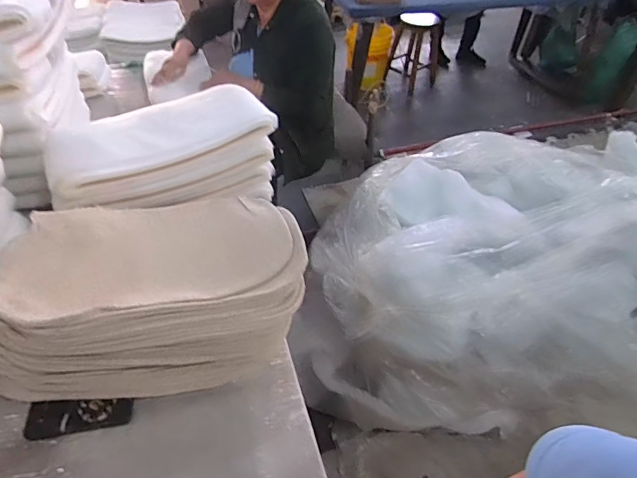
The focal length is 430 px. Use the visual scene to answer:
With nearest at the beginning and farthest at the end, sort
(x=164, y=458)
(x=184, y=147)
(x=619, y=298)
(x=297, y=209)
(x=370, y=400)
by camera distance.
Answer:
(x=164, y=458), (x=184, y=147), (x=619, y=298), (x=370, y=400), (x=297, y=209)

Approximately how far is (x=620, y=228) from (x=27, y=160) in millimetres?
1429

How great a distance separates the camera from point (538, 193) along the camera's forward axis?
1.413 m

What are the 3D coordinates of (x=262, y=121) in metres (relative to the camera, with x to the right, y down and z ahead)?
(-0.125, -0.260, 0.945)

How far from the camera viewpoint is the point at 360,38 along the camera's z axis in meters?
2.405

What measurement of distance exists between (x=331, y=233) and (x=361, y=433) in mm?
652

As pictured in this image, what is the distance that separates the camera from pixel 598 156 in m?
1.579

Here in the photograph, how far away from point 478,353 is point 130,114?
1041 millimetres

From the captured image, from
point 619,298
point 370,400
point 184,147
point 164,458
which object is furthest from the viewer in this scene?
point 370,400

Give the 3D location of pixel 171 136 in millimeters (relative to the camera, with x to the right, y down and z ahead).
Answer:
(-322, -223, 923)

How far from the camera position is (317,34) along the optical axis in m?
1.480

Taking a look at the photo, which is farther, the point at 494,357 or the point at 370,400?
the point at 370,400

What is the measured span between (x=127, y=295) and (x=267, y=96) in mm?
1107

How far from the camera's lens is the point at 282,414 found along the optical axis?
733 mm

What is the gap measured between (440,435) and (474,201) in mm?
774

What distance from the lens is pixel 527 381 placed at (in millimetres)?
1166

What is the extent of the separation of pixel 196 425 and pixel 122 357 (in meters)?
0.165

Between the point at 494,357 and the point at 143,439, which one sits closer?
the point at 143,439

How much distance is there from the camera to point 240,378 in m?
0.743

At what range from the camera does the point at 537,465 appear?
349mm

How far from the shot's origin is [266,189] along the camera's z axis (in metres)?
1.020

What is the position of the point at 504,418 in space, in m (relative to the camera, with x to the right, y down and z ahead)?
(0.557, 0.539, 1.323)

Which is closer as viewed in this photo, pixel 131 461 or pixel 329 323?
pixel 131 461
